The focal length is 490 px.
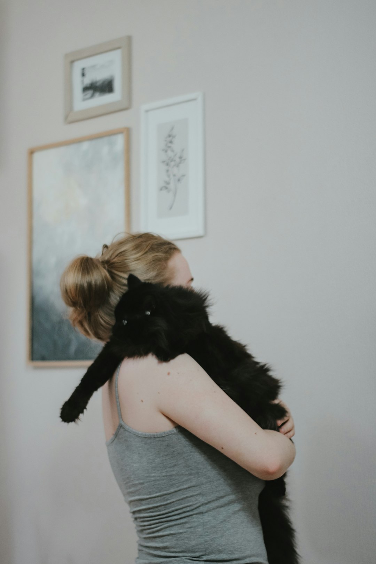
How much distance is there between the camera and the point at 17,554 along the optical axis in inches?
83.0

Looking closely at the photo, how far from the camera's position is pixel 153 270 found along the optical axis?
1145mm

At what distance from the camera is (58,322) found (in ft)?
7.01

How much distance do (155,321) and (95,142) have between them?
1.40 meters

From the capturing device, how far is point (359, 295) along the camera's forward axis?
1.57 m

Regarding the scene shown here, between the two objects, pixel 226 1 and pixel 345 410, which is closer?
pixel 345 410

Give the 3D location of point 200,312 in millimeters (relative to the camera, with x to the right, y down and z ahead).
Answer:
(25, 64, 1037)

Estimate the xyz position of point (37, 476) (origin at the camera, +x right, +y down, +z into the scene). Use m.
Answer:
(-0.65, 0.84, 2.11)

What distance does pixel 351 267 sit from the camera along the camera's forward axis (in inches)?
62.4

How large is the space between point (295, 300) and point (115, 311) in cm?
84

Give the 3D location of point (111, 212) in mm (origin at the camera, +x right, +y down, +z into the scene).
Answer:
(-325, -296, 2074)

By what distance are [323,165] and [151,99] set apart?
2.63 feet

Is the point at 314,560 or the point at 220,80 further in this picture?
the point at 220,80

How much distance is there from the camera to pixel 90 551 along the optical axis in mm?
1949

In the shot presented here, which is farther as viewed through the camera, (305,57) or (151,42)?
(151,42)

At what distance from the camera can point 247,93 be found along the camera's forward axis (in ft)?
5.99

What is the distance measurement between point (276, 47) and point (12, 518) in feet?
7.25

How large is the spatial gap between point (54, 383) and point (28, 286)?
1.49ft

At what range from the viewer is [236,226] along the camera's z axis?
5.93 feet

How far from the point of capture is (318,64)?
1.69 metres

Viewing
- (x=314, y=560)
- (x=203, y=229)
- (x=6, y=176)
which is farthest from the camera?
(x=6, y=176)

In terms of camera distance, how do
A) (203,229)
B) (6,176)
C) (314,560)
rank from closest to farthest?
(314,560) < (203,229) < (6,176)

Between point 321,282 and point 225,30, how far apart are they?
1050mm
